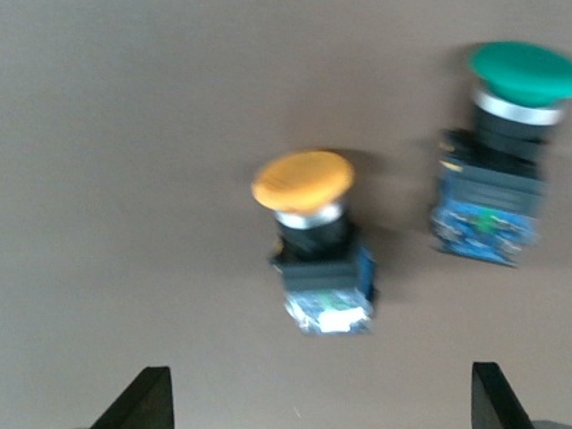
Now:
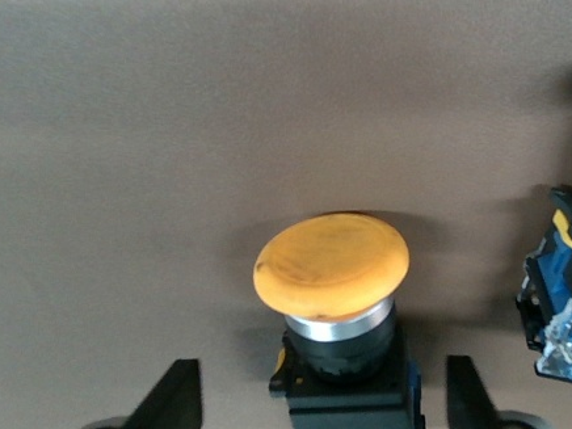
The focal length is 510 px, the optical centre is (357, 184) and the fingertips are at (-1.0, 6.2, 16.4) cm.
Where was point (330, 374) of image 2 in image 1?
[305, 251]
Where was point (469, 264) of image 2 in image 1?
[399, 183]
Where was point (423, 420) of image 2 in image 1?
[375, 291]
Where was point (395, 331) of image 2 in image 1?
[348, 226]
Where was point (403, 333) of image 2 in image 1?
[354, 229]
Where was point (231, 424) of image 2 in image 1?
[250, 300]
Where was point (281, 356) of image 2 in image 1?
[278, 245]
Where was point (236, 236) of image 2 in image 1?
[247, 168]
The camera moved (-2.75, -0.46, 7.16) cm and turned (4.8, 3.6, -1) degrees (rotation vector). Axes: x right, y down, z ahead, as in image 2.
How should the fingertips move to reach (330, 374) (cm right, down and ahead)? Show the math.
Same point in image 1: (305, 251)
Lens distortion: small
Without the rotation = (305, 251) rotated by (-4.8, -3.6, 1) degrees = (270, 295)
Disparity in y = 295 - 374 = -79 px
Pixels from centre = 295 - 184 = 111 px
Depth = (focal length * move down - pixels from centre * move ahead) / disparity = (510 * (-0.46) - 111 * 7.16) / (-79) = (-234.6 - 794.76) / (-79) = -1029.36 / (-79) = 13.0 cm
Right of the camera = (x - centre x) * depth / focal length = (330 - 357) * 13.0 / 510 = -0.7 cm
Down from the camera = (y - centre y) * depth / focal length = (374 - 184) * 13.0 / 510 = 4.8 cm
Offset = (right, down, depth) - fingertips = (-0.7, 4.8, 13.0) - (-1.0, 6.2, 16.4) = (0.3, -1.4, -3.4) cm
Between the fingers? maybe
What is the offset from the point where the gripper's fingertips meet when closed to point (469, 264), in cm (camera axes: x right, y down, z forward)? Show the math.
Same point in image 1: (399, 183)
Lens distortion: small
Without the rotation = (399, 183) rotated by (-4.8, -3.6, 1) degrees = (367, 226)
Disparity in x = 367 - 469 = -102 px
Pixels from centre = 367 - 357 = 10 px
Depth = (focal length * move right - pixels from centre * move ahead) / disparity = (510 * (-2.75) - 10 * 7.16) / (-102) = (-1402.5 - 71.6) / (-102) = -1474.1 / (-102) = 14.5 cm
Right of the camera = (x - centre x) * depth / focal length = (469 - 357) * 14.5 / 510 = 3.2 cm
Down from the camera = (y - centre y) * depth / focal length = (264 - 184) * 14.5 / 510 = 2.3 cm
Offset = (right, down, depth) - fingertips = (3.2, 2.3, 14.5) - (-1.0, 6.2, 16.4) = (4.2, -3.9, -1.9) cm
Between the fingers? no
